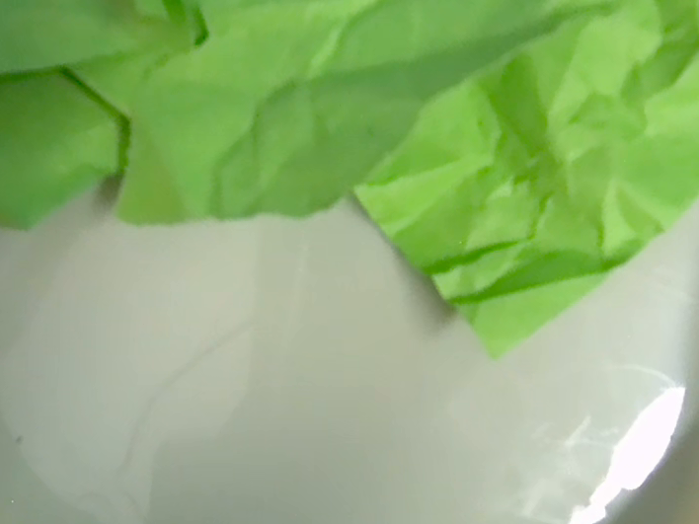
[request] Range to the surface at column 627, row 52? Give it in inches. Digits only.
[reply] 3.3
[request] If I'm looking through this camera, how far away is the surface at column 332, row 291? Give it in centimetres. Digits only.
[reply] 9.0
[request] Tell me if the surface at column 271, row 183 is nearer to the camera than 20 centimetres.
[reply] Yes.
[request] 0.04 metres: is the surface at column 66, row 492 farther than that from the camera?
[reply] Yes.
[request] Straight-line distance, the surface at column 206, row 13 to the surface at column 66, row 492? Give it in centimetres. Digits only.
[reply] 6.2
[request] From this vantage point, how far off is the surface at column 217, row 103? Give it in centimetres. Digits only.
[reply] 8.1
